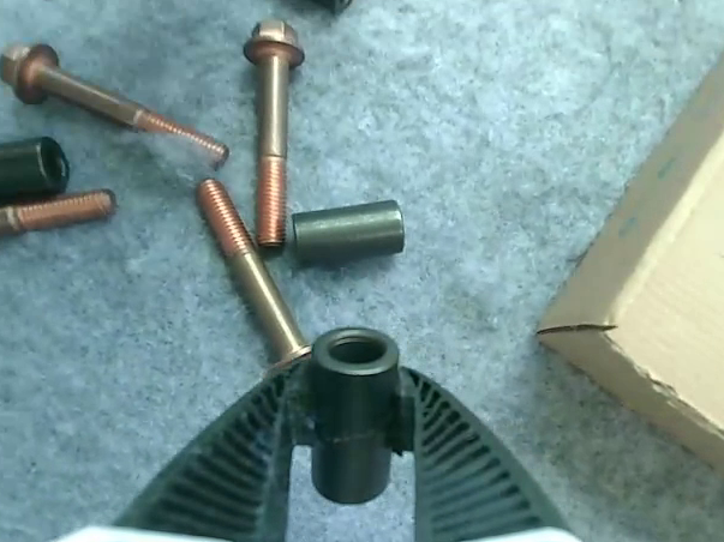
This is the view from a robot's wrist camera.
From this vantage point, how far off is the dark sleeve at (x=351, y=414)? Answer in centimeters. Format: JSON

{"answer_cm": 10.7}

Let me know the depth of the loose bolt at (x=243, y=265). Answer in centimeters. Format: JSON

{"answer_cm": 17.5}

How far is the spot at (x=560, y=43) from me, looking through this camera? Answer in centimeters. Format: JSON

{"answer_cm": 19.8}

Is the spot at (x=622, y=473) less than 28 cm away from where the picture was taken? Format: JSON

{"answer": true}

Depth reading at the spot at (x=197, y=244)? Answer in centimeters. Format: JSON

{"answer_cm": 18.3}

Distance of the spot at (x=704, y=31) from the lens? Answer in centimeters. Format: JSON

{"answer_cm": 20.1}

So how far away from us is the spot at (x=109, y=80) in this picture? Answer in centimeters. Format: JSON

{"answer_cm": 19.2}

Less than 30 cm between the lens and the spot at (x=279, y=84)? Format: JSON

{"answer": true}

